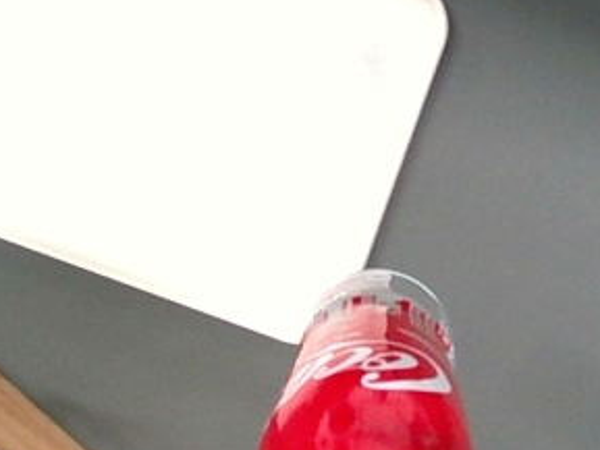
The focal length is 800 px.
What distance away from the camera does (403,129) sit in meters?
0.555

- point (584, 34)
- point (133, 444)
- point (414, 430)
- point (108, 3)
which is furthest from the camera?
point (133, 444)

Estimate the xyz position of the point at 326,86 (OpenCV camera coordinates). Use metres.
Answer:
(0.020, -0.095, 0.560)

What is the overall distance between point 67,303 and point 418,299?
0.412 metres

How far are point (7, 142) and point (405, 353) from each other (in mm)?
476

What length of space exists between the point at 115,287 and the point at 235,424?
134 mm

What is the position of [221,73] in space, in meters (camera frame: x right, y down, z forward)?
(-0.053, -0.104, 0.570)

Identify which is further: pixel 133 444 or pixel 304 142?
pixel 133 444

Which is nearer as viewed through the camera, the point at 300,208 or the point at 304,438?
the point at 304,438

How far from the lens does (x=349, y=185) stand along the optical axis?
565mm

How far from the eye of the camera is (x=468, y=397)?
0.571 m

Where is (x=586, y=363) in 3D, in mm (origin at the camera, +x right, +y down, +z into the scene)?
(208, 101, 556)

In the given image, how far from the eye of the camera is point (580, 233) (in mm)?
546

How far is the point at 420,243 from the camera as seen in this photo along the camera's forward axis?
0.563 metres

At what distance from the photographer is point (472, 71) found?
545 millimetres

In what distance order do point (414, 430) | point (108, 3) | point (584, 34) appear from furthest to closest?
point (108, 3) → point (584, 34) → point (414, 430)

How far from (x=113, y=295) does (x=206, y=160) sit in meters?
0.122

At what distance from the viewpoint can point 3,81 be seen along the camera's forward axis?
593mm

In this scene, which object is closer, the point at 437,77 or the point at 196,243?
the point at 437,77

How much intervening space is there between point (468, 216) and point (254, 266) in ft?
0.513

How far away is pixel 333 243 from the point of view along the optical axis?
1.874ft

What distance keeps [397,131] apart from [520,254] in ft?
0.400

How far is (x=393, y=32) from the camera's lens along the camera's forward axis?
54.9 centimetres
